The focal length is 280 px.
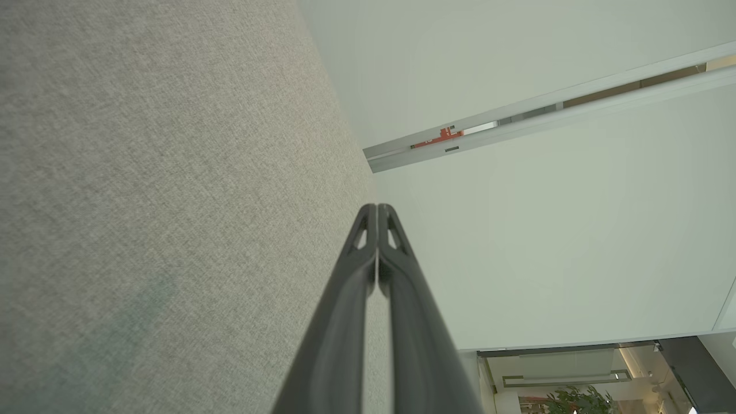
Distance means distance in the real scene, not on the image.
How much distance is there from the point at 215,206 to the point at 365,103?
1.955 feet

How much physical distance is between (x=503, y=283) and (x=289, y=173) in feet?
3.091

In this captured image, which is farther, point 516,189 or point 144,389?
point 516,189

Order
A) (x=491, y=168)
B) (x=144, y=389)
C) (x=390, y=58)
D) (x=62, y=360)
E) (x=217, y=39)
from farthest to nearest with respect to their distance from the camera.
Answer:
(x=491, y=168) > (x=390, y=58) > (x=217, y=39) > (x=144, y=389) > (x=62, y=360)

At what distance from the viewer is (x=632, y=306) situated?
918 mm

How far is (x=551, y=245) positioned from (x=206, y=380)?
941 mm

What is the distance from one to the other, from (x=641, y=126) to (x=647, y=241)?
0.370 meters

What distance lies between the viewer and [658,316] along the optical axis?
0.925m

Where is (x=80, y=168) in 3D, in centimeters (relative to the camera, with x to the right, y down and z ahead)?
(-12.2, -1.3, 11.3)

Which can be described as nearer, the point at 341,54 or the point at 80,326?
the point at 80,326

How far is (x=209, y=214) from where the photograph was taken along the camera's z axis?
0.536ft

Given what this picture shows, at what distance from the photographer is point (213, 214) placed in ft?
0.542

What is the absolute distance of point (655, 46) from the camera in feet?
1.743

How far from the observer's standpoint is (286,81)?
10.47 inches

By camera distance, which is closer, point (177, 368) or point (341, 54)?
point (177, 368)

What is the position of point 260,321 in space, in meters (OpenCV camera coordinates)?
(-0.070, 0.081, 0.181)

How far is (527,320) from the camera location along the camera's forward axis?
3.406ft

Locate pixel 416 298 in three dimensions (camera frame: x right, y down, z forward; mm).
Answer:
(11, 22, 63)

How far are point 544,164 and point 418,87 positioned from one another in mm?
375

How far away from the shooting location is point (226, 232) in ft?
0.561

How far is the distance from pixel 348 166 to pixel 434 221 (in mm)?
565

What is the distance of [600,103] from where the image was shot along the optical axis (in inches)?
24.14

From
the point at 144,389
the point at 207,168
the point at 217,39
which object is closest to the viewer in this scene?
the point at 144,389
